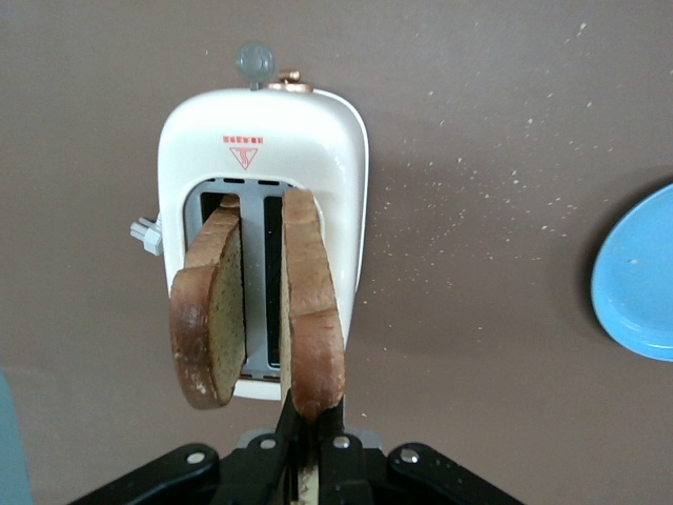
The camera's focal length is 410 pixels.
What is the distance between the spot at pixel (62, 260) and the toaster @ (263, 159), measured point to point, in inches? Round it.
about 14 inches
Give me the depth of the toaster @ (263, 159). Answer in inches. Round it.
about 9 inches
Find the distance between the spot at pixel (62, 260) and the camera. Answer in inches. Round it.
about 18 inches
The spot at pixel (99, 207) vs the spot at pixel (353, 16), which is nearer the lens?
the spot at pixel (353, 16)
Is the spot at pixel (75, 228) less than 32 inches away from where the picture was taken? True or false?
true
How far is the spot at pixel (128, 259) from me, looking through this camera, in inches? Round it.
about 18 inches
